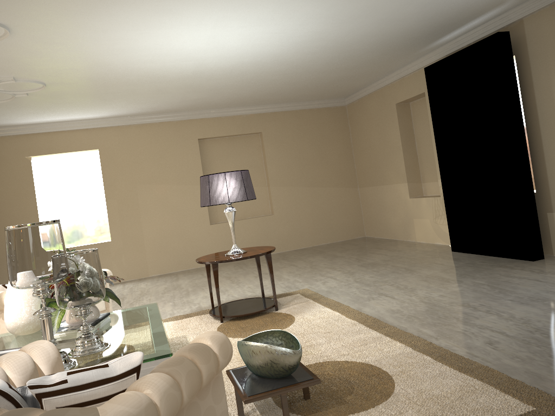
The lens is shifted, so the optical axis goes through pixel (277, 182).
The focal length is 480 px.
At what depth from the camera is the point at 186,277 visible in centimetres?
650

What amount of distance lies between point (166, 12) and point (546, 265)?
148 inches

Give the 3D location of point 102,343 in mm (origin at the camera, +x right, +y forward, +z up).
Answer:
(-903, 2471, -829)

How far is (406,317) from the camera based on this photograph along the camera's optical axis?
3.26 m

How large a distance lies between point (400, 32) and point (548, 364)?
3463 millimetres

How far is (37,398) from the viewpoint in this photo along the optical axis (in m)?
1.17

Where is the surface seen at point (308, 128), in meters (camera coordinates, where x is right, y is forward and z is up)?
(0.50, 7.90, 0.89)

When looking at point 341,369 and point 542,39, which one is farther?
point 542,39

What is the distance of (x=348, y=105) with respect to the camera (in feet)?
26.5

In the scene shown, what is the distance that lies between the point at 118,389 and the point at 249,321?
2529mm

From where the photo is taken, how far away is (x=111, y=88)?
5.34m

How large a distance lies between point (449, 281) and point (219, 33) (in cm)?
288

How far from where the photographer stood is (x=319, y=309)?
3765 mm

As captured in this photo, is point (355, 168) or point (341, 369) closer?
point (341, 369)

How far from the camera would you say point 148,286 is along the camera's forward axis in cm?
614

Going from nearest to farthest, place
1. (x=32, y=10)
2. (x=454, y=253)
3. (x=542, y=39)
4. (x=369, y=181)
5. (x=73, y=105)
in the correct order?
(x=32, y=10) → (x=542, y=39) → (x=454, y=253) → (x=73, y=105) → (x=369, y=181)

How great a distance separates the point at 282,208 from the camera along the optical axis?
7683mm

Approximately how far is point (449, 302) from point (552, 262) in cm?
144

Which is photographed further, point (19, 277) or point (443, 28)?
point (443, 28)

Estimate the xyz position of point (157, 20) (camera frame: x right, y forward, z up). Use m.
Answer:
(-0.90, 3.60, 1.21)

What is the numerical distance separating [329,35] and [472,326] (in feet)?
9.47

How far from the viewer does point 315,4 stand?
3709 mm

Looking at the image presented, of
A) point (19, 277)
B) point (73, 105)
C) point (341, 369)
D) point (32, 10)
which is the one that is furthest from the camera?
point (73, 105)
